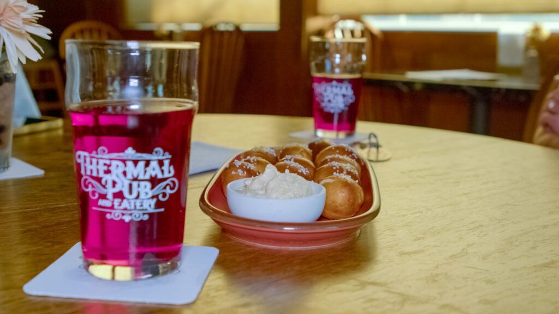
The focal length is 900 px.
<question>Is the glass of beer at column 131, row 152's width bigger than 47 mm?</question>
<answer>Yes</answer>
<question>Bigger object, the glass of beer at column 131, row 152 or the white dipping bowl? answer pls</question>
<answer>glass of beer</answer>
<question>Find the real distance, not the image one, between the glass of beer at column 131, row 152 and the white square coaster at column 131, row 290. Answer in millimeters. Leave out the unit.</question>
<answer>94</answer>
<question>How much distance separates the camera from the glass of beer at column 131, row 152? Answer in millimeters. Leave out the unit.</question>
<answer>604</answer>
